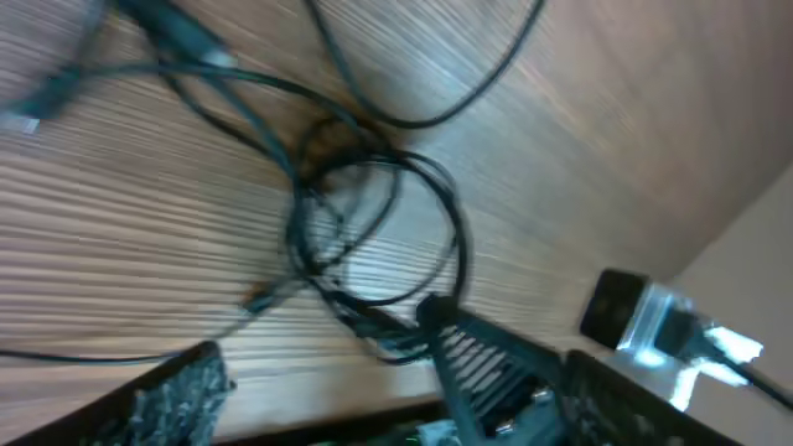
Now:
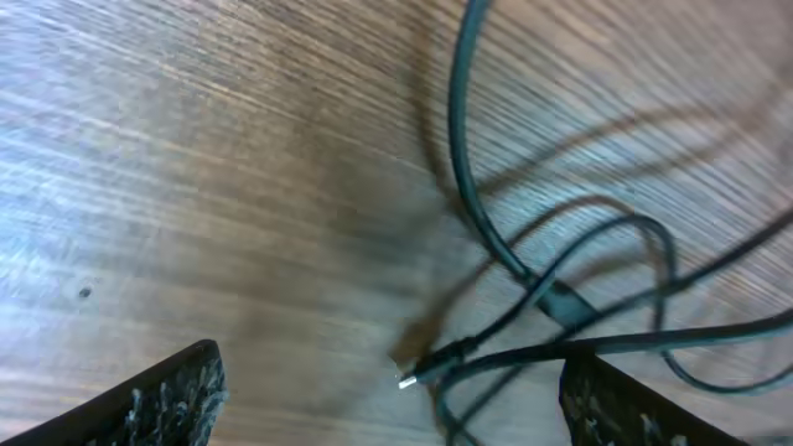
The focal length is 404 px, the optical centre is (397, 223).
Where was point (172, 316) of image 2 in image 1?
out of view
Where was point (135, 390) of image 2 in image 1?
on the gripper
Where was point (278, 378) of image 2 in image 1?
out of view
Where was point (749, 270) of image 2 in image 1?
[390, 31]
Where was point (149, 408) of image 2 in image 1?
on the gripper
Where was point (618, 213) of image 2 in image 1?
out of view
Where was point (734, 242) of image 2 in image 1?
out of view
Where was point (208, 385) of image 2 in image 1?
on the gripper
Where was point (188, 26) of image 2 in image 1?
out of view
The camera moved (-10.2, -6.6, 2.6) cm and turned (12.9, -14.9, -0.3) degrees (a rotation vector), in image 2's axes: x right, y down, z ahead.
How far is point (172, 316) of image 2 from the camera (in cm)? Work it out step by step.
In image 1: out of view, so can't triangulate
Estimated depth ~ 10.2 cm
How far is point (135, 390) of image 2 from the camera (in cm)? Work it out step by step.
In image 1: it moves with the camera, so can't triangulate
Estimated depth ~ 6.7 cm
